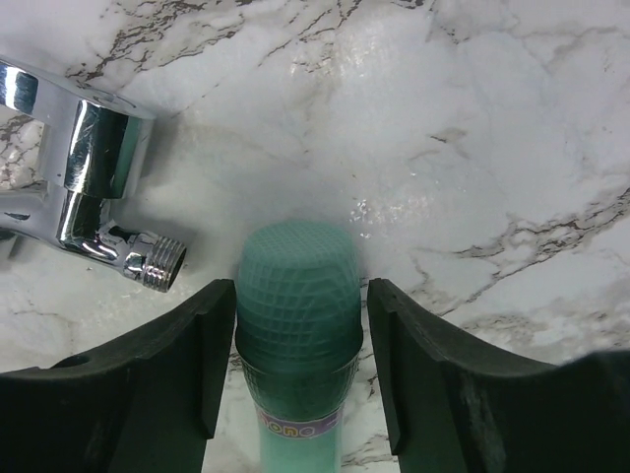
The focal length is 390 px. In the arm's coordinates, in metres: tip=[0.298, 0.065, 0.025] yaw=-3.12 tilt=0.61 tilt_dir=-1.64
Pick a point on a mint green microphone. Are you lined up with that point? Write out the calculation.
Mint green microphone: at (298, 293)
Going straight down, the gripper lands at: (301, 289)
Error right in the image ~ -0.002 m
Error up in the image ~ 0.010 m
Image right, in the arm's axes = (cos(yaw), sin(yaw)) = (cos(-3.12), sin(-3.12)) = (-1.000, -0.022)
Image up, in the arm's axes = (-sin(yaw), cos(yaw)) = (0.022, -1.000)
Move = error right * image right + error up * image up = -0.002 * (-1.000, -0.022) + 0.010 * (0.022, -1.000) = (0.002, -0.010) m
Target = tip + move = (0.298, 0.065) + (0.002, -0.010) = (0.300, 0.055) m
Distance to move = sqrt(0.002**2 + (-0.010)**2) = 0.010 m
Lined up (within 0.02 m)? 0.010 < 0.02, so yes
